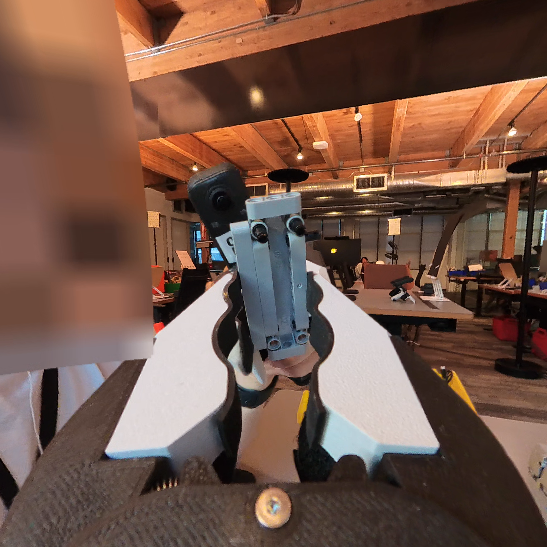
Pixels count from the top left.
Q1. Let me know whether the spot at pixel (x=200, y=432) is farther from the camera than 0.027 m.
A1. yes

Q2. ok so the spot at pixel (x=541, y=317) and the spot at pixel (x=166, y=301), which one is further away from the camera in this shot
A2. the spot at pixel (x=541, y=317)

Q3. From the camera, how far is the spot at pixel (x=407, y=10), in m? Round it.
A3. approximately 2.6 m

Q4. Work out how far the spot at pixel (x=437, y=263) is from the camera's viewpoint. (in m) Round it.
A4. approximately 2.0 m

